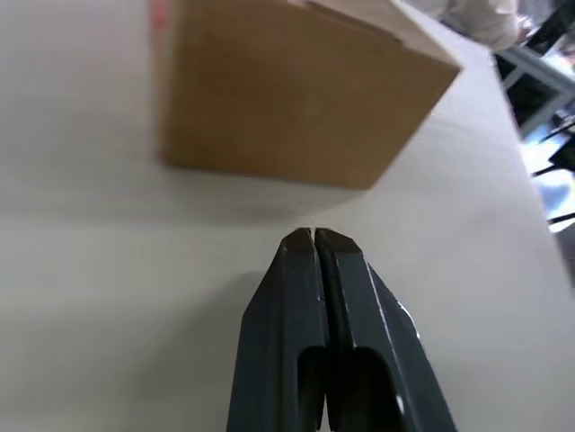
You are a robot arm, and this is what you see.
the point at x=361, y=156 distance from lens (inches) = 5.2
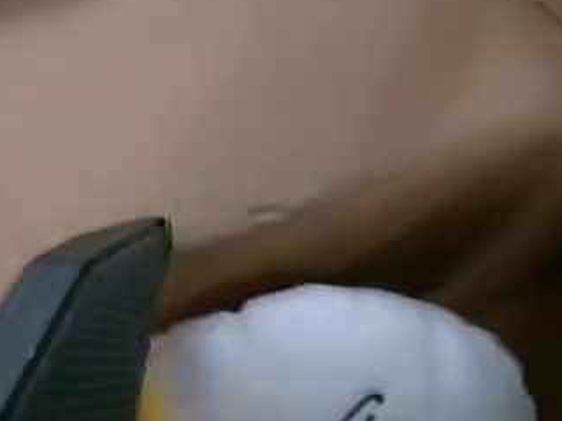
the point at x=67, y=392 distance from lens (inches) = 2.7
